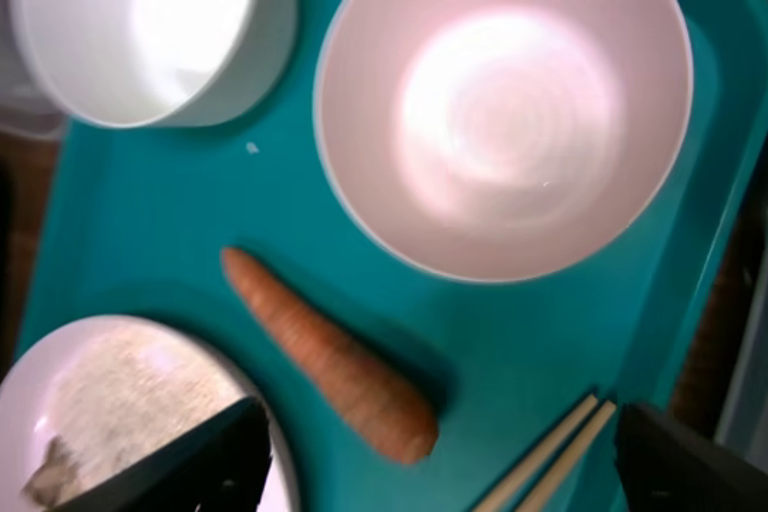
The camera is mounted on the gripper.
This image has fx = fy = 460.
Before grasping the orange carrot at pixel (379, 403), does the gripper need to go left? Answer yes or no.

Yes.

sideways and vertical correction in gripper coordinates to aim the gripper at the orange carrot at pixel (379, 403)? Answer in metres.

0.026m to the left, then 0.059m down.

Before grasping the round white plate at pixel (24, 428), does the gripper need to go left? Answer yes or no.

Yes.

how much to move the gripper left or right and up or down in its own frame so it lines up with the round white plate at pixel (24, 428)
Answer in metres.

0.229m to the left, then 0.120m down.

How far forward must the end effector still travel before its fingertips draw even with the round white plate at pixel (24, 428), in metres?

Around 0.115m.

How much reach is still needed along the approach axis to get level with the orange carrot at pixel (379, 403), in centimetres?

Around 7.1cm.

